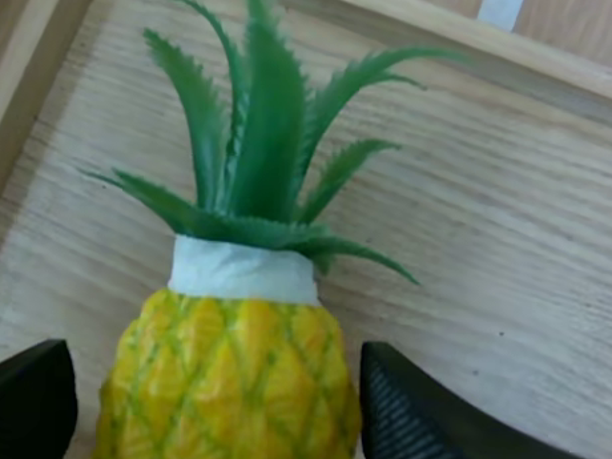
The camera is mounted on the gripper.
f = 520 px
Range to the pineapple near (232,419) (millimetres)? 91 millimetres
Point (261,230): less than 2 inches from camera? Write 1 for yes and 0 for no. 0
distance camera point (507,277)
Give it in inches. 6 inches
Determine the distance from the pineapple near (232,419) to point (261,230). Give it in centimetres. 4 centimetres
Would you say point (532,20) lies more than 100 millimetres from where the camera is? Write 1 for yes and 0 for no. 1
